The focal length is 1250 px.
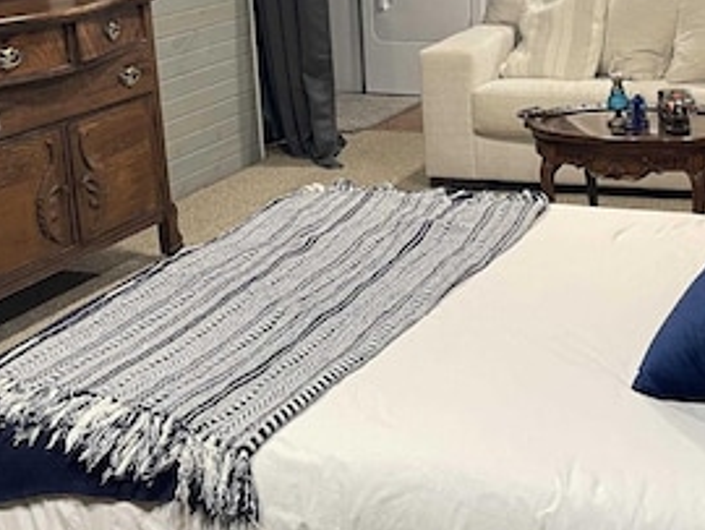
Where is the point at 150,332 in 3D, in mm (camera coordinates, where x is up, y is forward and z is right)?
(-112, 2132, -341)

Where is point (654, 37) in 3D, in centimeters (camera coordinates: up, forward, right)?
(89, 480, 118)

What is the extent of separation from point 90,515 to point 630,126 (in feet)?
8.23

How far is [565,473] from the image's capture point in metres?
1.60

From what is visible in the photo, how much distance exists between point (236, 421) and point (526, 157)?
3.20 m

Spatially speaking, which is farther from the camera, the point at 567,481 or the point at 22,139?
the point at 22,139

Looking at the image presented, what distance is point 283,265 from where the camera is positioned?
2433 mm

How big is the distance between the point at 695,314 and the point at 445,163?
3.26 m

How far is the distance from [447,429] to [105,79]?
252 cm

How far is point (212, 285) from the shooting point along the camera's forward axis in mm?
2335

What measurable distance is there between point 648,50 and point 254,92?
1.79m

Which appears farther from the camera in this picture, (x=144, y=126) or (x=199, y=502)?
(x=144, y=126)

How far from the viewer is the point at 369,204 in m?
2.77

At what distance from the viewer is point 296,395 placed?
1851 millimetres

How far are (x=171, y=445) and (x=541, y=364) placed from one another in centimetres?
57

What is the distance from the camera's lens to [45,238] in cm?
372

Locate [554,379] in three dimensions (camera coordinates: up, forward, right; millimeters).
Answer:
(-169, 1871, 301)

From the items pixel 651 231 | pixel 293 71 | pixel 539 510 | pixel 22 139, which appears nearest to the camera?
pixel 539 510

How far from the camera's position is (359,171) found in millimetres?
5396

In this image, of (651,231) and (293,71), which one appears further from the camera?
(293,71)

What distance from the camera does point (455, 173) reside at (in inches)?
197

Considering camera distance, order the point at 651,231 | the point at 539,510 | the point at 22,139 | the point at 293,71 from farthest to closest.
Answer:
the point at 293,71 > the point at 22,139 > the point at 651,231 > the point at 539,510

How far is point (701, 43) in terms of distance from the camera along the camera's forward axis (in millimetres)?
4611
